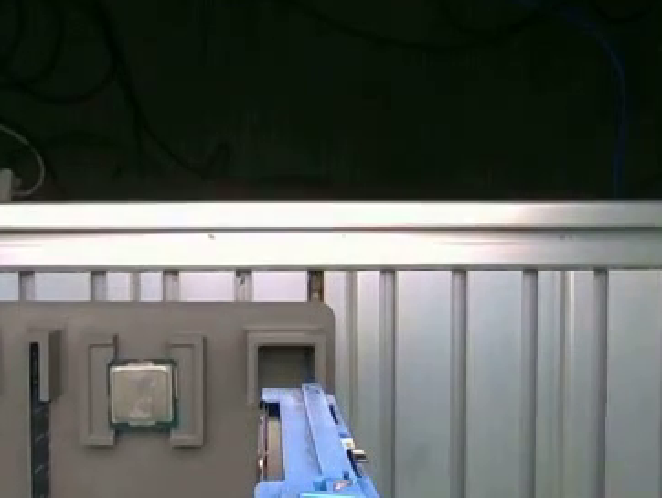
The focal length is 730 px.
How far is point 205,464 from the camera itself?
383 millimetres

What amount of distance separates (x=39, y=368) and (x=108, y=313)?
0.046 metres

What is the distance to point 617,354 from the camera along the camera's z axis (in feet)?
1.369

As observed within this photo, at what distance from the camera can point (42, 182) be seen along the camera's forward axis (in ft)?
3.965

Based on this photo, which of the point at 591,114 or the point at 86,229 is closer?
the point at 86,229

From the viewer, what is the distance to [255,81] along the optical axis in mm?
1243

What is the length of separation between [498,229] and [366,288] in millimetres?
80

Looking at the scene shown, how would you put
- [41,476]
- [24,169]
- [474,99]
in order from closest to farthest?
[41,476], [24,169], [474,99]

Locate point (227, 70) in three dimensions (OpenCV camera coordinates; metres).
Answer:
(-0.178, -0.304, 1.238)

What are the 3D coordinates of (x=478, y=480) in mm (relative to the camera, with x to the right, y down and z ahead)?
(82, 130, 408)

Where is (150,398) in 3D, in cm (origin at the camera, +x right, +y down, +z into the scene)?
(-9.5, 7.8, 37.1)

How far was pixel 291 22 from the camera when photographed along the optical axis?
1249 millimetres

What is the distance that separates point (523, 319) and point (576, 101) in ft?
3.241

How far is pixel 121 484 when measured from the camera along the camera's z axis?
379mm

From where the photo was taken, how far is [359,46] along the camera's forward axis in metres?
1.261

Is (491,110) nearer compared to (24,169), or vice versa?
(24,169)

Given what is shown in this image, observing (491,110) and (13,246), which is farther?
(491,110)

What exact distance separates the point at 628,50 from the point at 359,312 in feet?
3.611

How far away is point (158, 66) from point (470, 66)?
53.7cm

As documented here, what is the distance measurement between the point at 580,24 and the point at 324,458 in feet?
4.246

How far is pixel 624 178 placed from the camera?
51.63 inches

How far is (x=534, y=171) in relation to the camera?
1.295 metres

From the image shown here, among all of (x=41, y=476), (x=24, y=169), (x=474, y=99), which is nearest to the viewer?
(x=41, y=476)
